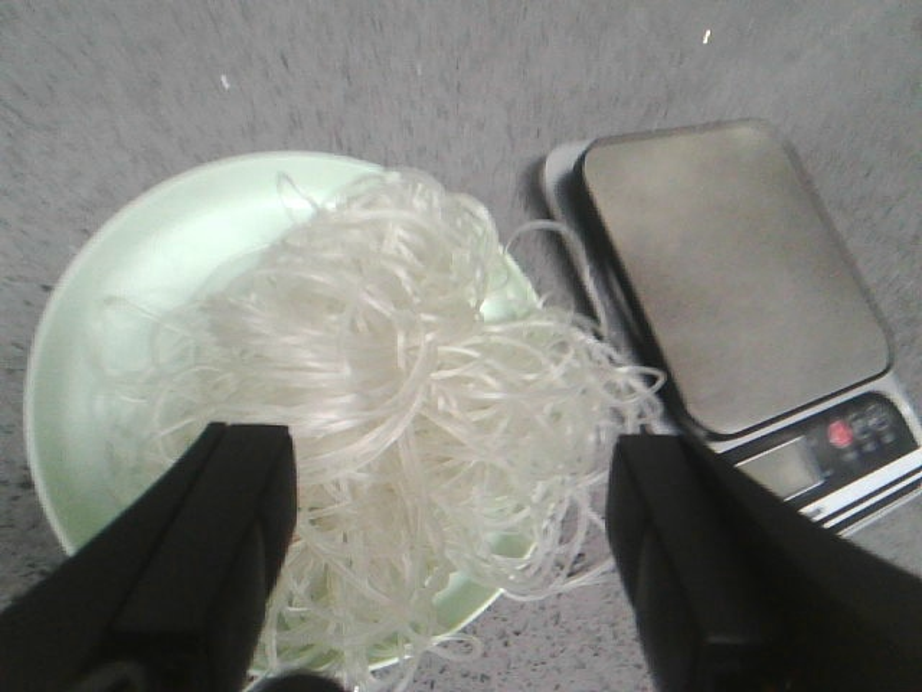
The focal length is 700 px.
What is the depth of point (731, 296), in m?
0.31
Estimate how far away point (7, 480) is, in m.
0.22
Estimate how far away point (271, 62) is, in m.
0.31
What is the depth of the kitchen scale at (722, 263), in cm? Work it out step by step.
Real span ≈ 19.8 cm
Opposite edges: (645, 134), (872, 519)
Apparent span = sqrt((872 - 645)^2 + (519 - 134)^2) = 447 px
Depth = focal length * real span / apparent span = 700 * 19.8 / 447 = 31.0 cm
